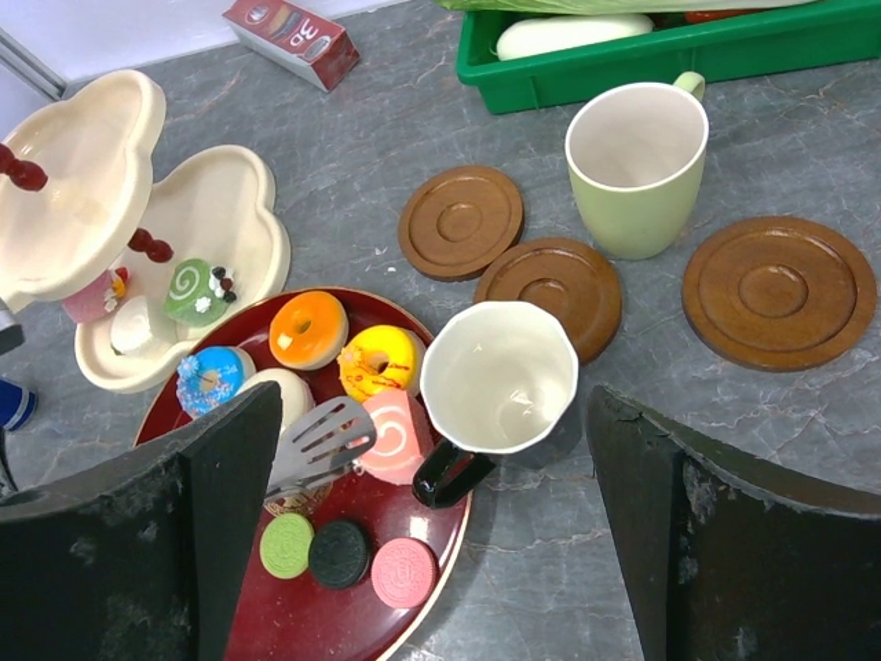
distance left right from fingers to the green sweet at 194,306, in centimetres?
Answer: Maybe 21.5 centimetres left.
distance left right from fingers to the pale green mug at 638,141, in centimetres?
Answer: Maybe 14.2 centimetres right.
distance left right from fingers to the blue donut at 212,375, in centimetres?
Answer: Maybe 18.4 centimetres left.
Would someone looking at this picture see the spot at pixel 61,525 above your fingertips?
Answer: No.
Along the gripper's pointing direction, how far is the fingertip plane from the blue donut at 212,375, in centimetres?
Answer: Close to 17.7 centimetres.
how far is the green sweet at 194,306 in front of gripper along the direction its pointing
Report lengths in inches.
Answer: 9.7 inches in the pointing direction.
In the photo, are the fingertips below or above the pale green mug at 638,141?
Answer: In the photo, the fingertips are below the pale green mug at 638,141.
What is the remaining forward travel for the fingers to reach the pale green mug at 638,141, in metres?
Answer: 0.251 metres or so.
